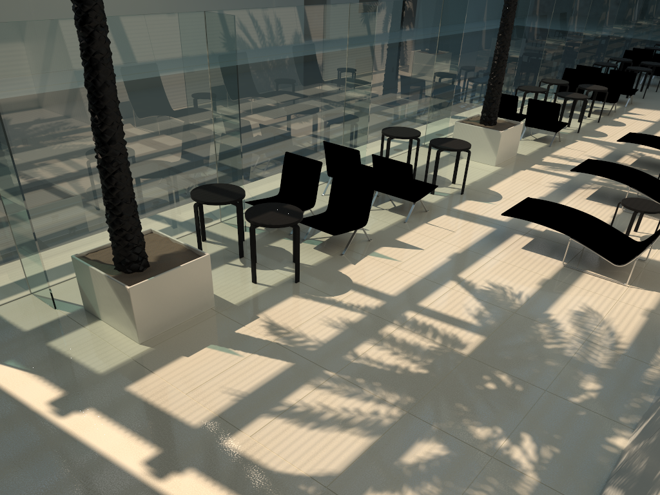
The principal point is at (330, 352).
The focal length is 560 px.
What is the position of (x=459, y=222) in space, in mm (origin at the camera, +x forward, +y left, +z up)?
(8564, -1969, 1982)

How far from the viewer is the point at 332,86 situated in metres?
8.93

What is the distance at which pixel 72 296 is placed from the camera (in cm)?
637

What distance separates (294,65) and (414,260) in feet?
11.2

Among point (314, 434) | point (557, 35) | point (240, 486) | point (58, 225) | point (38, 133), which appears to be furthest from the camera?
point (557, 35)

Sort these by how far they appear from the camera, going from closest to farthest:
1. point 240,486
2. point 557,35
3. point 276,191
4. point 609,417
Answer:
point 240,486 < point 609,417 < point 276,191 < point 557,35

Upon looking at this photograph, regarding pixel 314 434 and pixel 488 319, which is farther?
pixel 488 319

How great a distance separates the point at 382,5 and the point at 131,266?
6565 mm

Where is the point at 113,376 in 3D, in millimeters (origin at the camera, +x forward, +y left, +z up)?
(5228, 2018, -229)

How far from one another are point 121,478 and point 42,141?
3772mm

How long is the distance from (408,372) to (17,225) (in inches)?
167

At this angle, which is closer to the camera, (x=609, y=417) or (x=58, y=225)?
(x=609, y=417)

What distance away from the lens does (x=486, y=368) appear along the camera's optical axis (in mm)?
5549

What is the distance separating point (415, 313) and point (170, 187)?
3.59m

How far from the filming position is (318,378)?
5.32 meters

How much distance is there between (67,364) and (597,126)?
1363 centimetres

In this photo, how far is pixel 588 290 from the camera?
274 inches

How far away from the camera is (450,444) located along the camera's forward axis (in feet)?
15.3

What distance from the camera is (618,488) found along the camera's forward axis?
149 inches

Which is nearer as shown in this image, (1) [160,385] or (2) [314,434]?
(2) [314,434]

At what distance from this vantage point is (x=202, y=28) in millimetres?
6734

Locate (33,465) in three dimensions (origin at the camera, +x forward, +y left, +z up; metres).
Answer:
(4.32, 2.28, -0.87)

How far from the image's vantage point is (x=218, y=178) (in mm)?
7816
